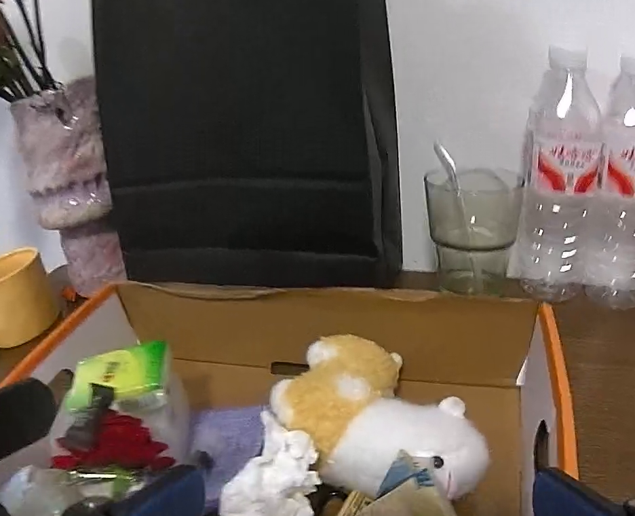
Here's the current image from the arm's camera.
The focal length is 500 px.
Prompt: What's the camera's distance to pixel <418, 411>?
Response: approximately 9.8in

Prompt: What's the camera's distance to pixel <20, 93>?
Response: approximately 17.6in

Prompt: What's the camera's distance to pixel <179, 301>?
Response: approximately 15.0in

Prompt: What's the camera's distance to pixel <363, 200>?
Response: approximately 15.0in

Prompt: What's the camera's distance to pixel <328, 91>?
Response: approximately 14.0in

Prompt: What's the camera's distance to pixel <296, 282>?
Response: approximately 17.0in

